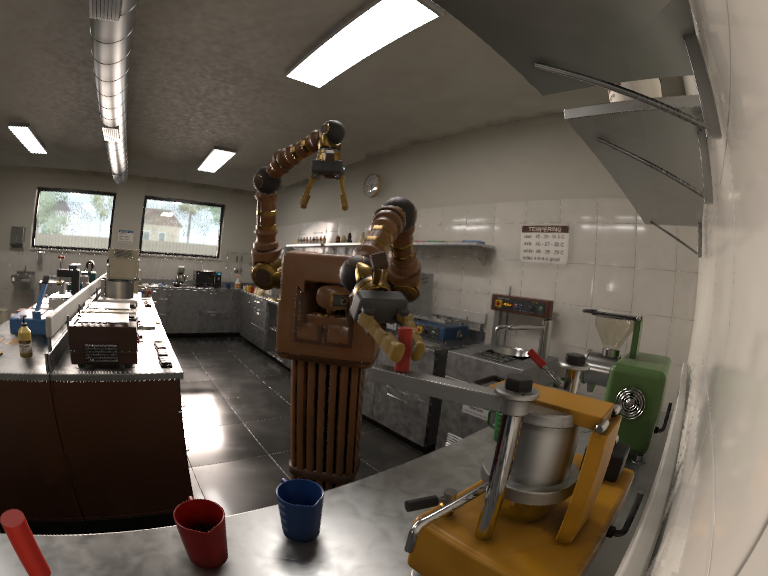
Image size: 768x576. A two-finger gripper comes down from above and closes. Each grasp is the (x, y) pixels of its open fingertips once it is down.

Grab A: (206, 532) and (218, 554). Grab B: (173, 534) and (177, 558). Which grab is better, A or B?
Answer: A

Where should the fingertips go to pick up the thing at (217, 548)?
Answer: [[180, 543], [231, 535]]

